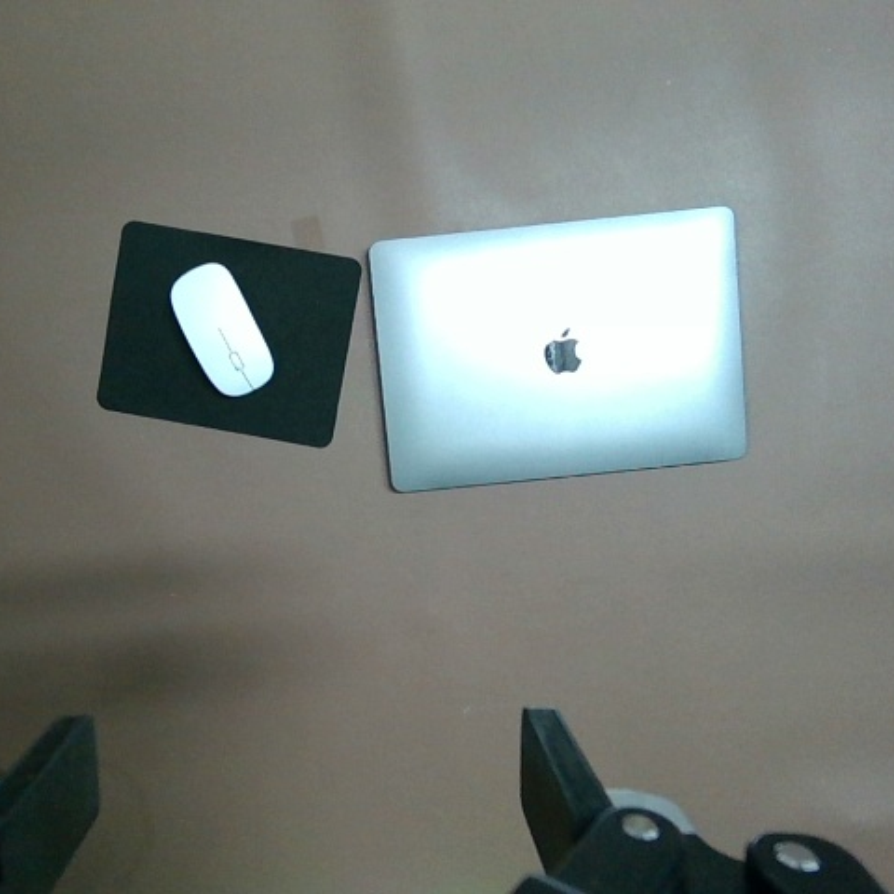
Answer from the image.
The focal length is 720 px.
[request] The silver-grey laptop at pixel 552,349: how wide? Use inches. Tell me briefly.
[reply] The real width of the silver-grey laptop at pixel 552,349 is roughly 8.3 in.
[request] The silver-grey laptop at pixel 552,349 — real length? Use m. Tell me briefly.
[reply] From one end to the other, the silver-grey laptop at pixel 552,349 is roughly 0.302 m.
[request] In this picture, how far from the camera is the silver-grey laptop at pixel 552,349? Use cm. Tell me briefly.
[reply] The z-distance from the camera to the silver-grey laptop at pixel 552,349 is 60.4 cm.
